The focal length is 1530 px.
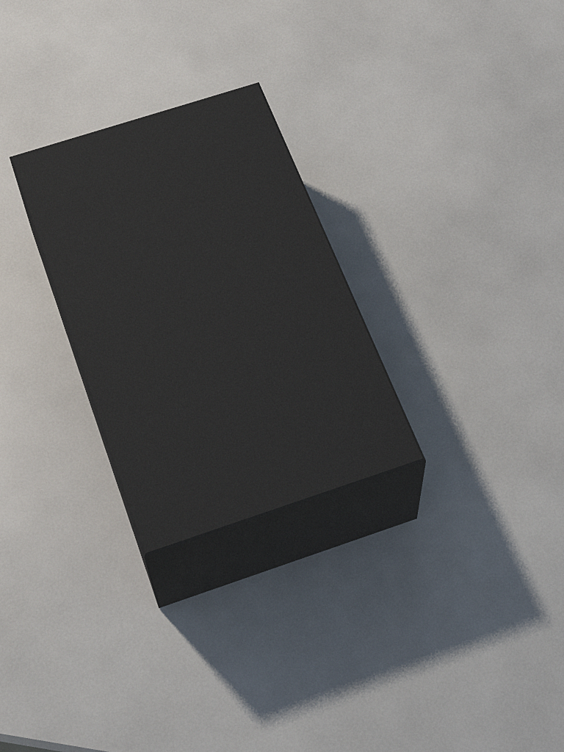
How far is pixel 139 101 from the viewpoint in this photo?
1.946 ft

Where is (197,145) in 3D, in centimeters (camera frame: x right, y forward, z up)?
(-2.9, 52.3, 7.9)

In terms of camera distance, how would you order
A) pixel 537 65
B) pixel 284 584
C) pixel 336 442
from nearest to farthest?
pixel 336 442 → pixel 284 584 → pixel 537 65

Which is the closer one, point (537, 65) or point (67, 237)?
point (67, 237)

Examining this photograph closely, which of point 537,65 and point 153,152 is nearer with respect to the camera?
point 153,152

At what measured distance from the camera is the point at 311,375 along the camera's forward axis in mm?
482

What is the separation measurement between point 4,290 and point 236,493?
14.3cm

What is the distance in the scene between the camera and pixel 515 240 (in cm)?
56.1

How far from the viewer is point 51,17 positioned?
0.61 meters

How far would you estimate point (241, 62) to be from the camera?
601mm

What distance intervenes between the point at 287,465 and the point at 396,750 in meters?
0.10

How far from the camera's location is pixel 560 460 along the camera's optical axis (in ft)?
1.71

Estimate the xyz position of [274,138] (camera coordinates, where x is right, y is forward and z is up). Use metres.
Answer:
(-0.003, 0.524, 0.081)

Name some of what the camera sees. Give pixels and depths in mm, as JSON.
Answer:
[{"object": "box", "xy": [218, 344], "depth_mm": 488}]

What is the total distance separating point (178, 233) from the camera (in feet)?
1.66

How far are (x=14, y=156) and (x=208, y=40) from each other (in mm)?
119

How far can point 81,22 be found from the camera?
2.007 ft

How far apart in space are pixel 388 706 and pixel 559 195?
0.20 metres
